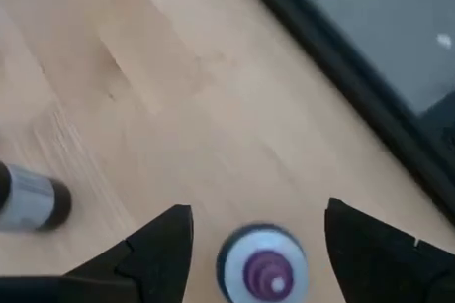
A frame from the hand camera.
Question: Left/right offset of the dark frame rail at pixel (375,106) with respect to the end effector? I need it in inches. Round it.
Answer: 3 inches to the right

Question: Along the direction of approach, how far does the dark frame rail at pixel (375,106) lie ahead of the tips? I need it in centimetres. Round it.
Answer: 10 centimetres

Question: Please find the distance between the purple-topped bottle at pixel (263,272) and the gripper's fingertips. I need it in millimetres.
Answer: 22 millimetres

